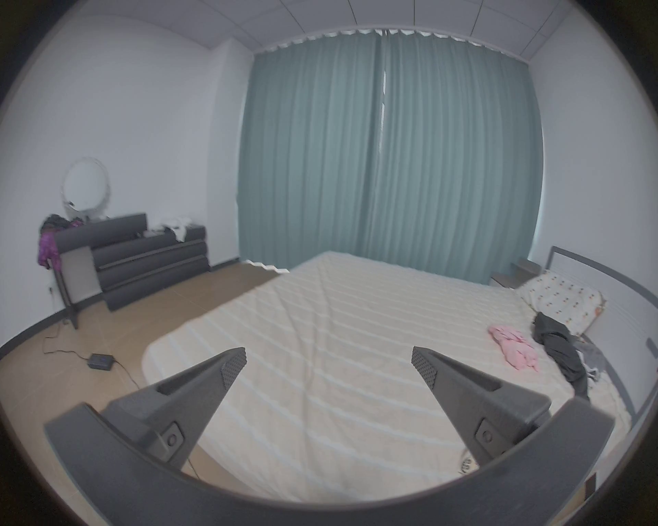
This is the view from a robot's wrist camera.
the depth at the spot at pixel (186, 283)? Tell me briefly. Approximately 1566 millimeters.
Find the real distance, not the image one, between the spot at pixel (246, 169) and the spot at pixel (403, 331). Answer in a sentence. The distance is about 2200 millimeters.
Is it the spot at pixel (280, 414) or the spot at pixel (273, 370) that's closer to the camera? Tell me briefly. Closer: the spot at pixel (280, 414)
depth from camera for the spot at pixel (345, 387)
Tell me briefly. About 388 millimeters from the camera.
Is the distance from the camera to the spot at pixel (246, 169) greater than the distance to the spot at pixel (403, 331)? Yes.
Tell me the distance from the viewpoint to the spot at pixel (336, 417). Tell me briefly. About 305 millimeters.
